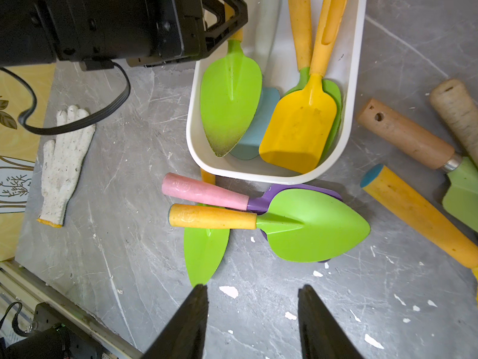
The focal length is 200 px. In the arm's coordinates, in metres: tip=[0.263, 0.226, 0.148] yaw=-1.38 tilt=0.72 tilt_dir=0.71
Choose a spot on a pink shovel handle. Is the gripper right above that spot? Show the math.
Pink shovel handle: at (205, 192)
Spot straight below the gripper: (296, 250)
Gap right in the image: about -0.097 m
Gap up in the image: about 0.057 m
Image right, in the arm's axes = (cos(yaw), sin(yaw)) = (cos(-1.38), sin(-1.38)) = (0.190, -0.982)
Image up, in the arm's axes = (-sin(yaw), cos(yaw)) = (0.982, 0.190)
Move = gap right * image right + gap up * image up = -0.097 * (0.190, -0.982) + 0.057 * (0.982, 0.190) = (0.038, 0.106) m
Goal = tip + move = (0.263, 0.226) + (0.038, 0.106) = (0.301, 0.332) m
Length of the move = sqrt(0.038^2 + 0.106^2) = 0.113 m
Lined up (within 0.02 m)? 0.113 >= 0.02, so no
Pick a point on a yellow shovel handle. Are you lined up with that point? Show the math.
Yellow shovel handle: at (212, 216)
Spot straight below the gripper: (296, 250)
Gap right in the image: about -0.088 m
Gap up in the image: about 0.032 m
Image right, in the arm's axes = (cos(yaw), sin(yaw)) = (cos(-1.38), sin(-1.38)) = (0.190, -0.982)
Image up, in the arm's axes = (-sin(yaw), cos(yaw)) = (0.982, 0.190)
Move = gap right * image right + gap up * image up = -0.088 * (0.190, -0.982) + 0.032 * (0.982, 0.190) = (0.015, 0.092) m
Goal = tip + move = (0.263, 0.226) + (0.015, 0.092) = (0.278, 0.318) m
Length of the move = sqrt(0.015^2 + 0.092^2) = 0.093 m
Lined up (within 0.02 m)? 0.093 >= 0.02, so no
